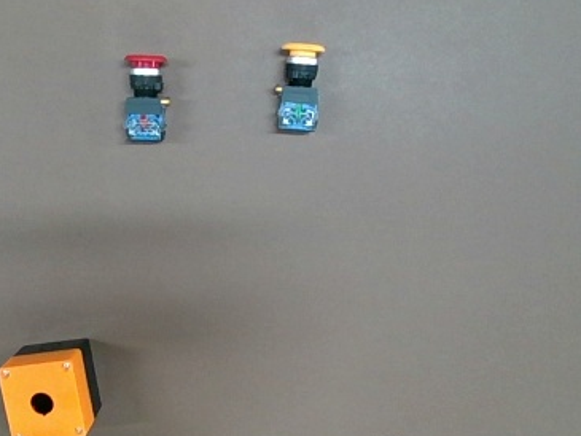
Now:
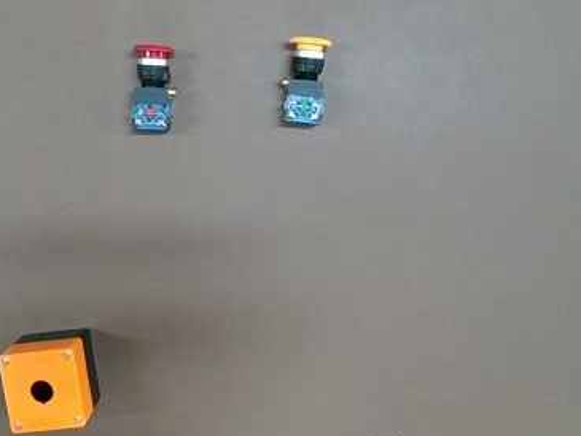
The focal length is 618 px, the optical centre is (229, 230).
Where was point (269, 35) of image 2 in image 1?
[262, 42]
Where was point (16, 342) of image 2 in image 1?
[16, 354]
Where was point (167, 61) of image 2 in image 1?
[160, 70]
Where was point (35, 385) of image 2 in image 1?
[35, 398]
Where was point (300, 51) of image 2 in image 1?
[293, 58]
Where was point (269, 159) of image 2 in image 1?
[265, 167]
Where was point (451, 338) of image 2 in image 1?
[451, 342]
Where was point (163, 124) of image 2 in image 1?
[156, 134]
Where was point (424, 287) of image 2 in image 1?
[423, 291]
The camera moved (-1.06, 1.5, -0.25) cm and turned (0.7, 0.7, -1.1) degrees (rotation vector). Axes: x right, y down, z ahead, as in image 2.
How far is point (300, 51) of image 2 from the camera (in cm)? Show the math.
In image 1: (293, 58)
Lens distortion: small
With the camera's turn undone = (293, 58) rotated by (-0.7, -0.7, 1.1) degrees = (288, 67)
Parallax in y = 67 - 51 = 16 px
Pixels from centre = 67 - 230 = -163 px
Depth = (focal length · move down - pixels from centre · move ahead) / parallax = (618 · 1.5 - (-163) · (-0.25)) / 16 = (927 - 40.75) / 16 = 886.25 / 16 = 55.4 cm
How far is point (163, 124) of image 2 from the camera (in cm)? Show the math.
In image 1: (156, 134)
Lens distortion: small
With the camera's turn undone = (156, 134) rotated by (-0.7, -0.7, 1.1) degrees = (150, 140)
Parallax in y = 140 - 124 = 16 px
Pixels from centre = 140 - 230 = -90 px
Depth = (focal length · move down - pixels from centre · move ahead) / parallax = (618 · 1.5 - (-90) · (-0.25)) / 16 = (927 - 22.5) / 16 = 904.5 / 16 = 56.5 cm
